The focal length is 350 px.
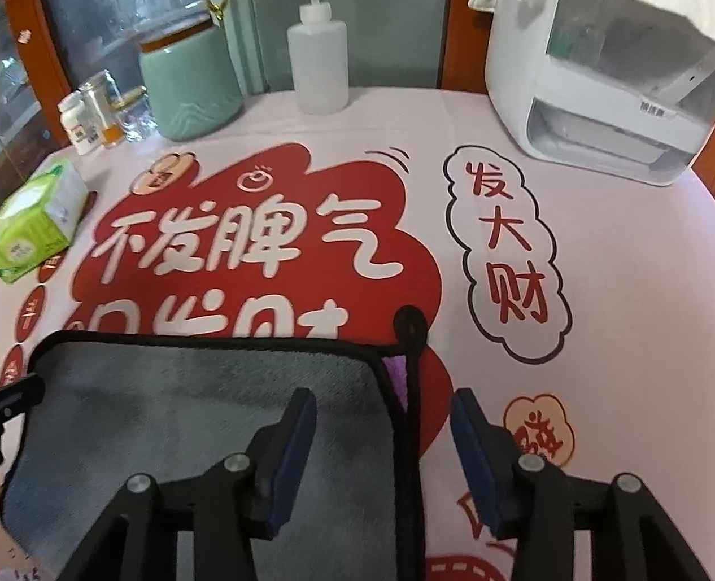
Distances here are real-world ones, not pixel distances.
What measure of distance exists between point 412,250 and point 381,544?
188 mm

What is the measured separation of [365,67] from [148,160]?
309mm

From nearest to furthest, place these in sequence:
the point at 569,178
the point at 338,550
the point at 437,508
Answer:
1. the point at 338,550
2. the point at 437,508
3. the point at 569,178

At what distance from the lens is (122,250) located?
0.860ft

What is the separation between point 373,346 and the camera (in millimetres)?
195

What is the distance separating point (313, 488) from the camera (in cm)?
14.9

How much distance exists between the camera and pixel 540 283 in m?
0.223

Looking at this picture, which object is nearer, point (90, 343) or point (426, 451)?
point (426, 451)

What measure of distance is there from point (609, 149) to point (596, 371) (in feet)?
0.826

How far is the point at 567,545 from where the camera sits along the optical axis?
0.134ft

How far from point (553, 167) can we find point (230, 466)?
0.365 m

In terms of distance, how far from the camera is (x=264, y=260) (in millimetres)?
244

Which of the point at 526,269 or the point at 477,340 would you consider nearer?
the point at 477,340

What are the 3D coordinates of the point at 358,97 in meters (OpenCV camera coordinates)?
(-0.003, -0.235, 0.376)

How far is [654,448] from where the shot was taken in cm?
14.8

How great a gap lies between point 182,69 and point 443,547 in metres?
0.456

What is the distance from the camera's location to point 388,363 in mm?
186

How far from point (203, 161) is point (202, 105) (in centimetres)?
7.2

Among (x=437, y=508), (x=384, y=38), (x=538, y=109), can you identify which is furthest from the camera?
(x=384, y=38)

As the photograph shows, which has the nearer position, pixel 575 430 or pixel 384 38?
pixel 575 430

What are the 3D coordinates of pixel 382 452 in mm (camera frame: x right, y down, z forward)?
(12, 81, 160)

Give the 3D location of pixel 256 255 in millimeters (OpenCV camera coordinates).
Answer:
(-75, -26, 247)

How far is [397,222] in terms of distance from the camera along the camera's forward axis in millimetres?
257
